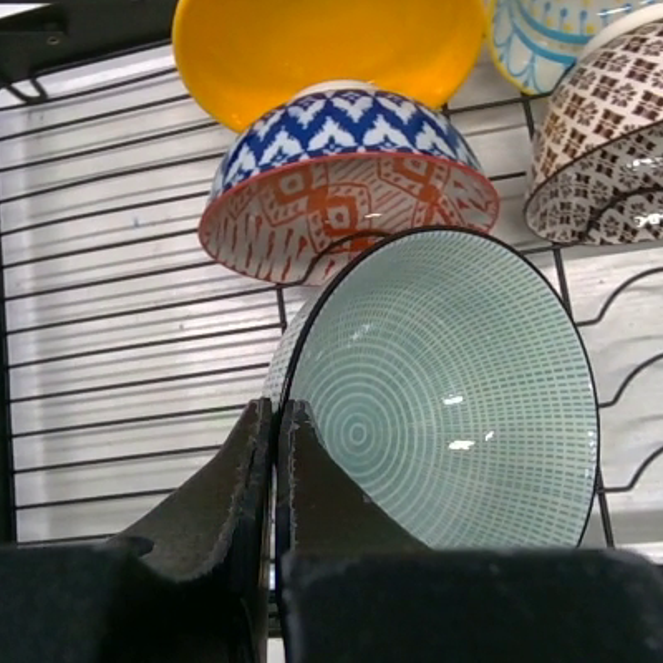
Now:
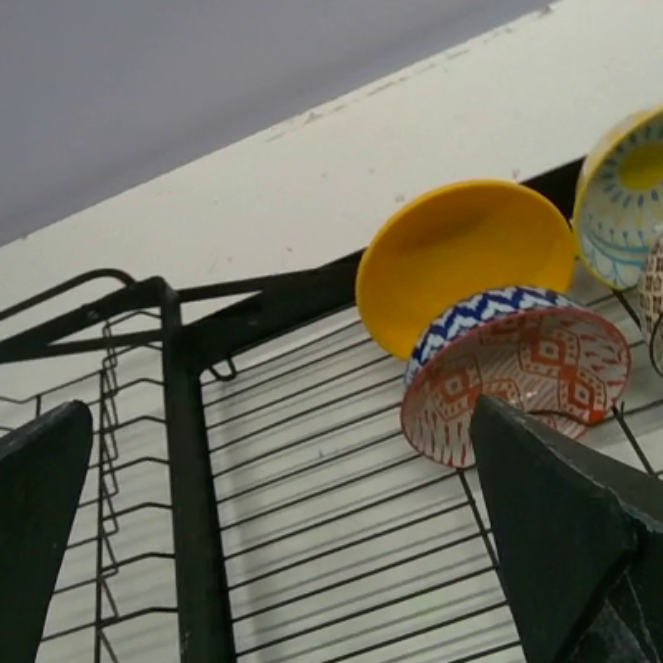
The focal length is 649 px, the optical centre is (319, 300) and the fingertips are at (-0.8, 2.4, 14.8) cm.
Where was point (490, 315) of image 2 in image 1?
[321, 146]
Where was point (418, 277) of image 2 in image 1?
[274, 25]
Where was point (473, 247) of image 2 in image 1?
out of view
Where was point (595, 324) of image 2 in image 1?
[465, 172]
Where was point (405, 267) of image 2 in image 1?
[256, 9]
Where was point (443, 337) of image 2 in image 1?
[256, 158]
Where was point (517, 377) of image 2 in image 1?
[372, 184]
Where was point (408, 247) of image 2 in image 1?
out of view
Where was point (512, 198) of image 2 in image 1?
out of view
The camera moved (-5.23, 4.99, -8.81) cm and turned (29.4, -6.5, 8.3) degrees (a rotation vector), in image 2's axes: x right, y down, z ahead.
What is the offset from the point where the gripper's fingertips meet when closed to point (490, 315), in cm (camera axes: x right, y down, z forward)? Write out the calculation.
Same point in image 1: (321, 146)
Lens distortion: small
Corrected for the turn = (321, 146) rotated by (-29.4, 6.5, -8.3) degrees = (399, 482)
Shift in y = 482 − 315 = 167 px
Pixels from centre = 482 − 300 = 182 px
Depth = (focal length × move down − pixels from centre × move ahead) / shift = (649 × 4.99 − 182 × (-8.81)) / 167 = (3238.51 − (-1603.42)) / 167 = 4841.93 / 167 = 29.0 cm
Right of the camera = (x − centre x) × depth / focal length = (490 − 319) × 29.0 / 649 = 7.6 cm
Down from the camera = (y − centre y) × depth / focal length = (315 − 300) × 29.0 / 649 = 0.7 cm
Offset = (right, down, depth) − fingertips = (7.6, 0.7, 29.0) − (-0.8, 2.4, 14.8) = (8.4, -1.7, 14.2) cm
Is that point where the fingertips would close? no
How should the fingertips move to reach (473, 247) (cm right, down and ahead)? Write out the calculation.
Same point in image 1: out of view, so can't triangulate
Estimated depth ≈ 37.1 cm
Right of the camera = (x − centre x) × depth / focal length = (473 − 319) × 37.1 / 649 = 8.8 cm
Down from the camera = (y − centre y) × depth / focal length = (247 − 300) × 37.1 / 649 = -3.0 cm
Offset = (right, down, depth) − fingertips = (8.8, -3.0, 37.1) − (-0.8, 2.4, 14.8) = (9.6, -5.4, 22.3) cm
Is that point where the fingertips would close? no
